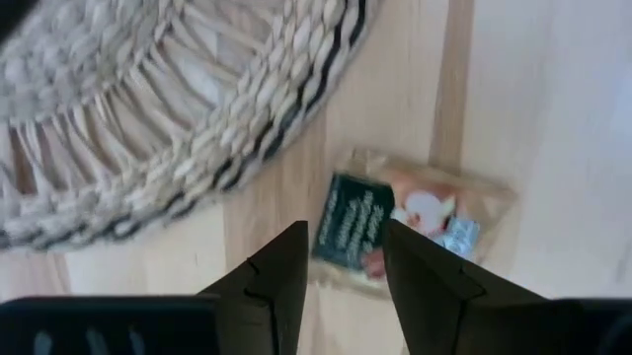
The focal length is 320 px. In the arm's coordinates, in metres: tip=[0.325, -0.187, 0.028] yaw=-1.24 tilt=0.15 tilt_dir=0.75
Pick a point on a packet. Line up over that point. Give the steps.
Packet: pixel (385, 187)
Spot straight below the gripper: (345, 206)
Error right in the picture ≈ 0.018 m
Error up in the picture ≈ 0.010 m
Picture right, in the arm's axes = (cos(yaw), sin(yaw)) = (cos(-1.24), sin(-1.24)) = (0.325, -0.946)
Picture up, in the arm's axes = (-sin(yaw), cos(yaw)) = (0.946, 0.325)
Move = error right * picture right + error up * picture up = 0.018 * (0.325, -0.946) + 0.010 * (0.946, 0.325) = (0.015, -0.014) m
New position = tip + move = (0.325, -0.187) + (0.015, -0.014) = (0.340, -0.201) m
Distance to move = sqrt(0.015^2 + (-0.014)^2) = 0.021 m
Lined up before moving (within 0.02 m)? 0.021 >= 0.02, so no
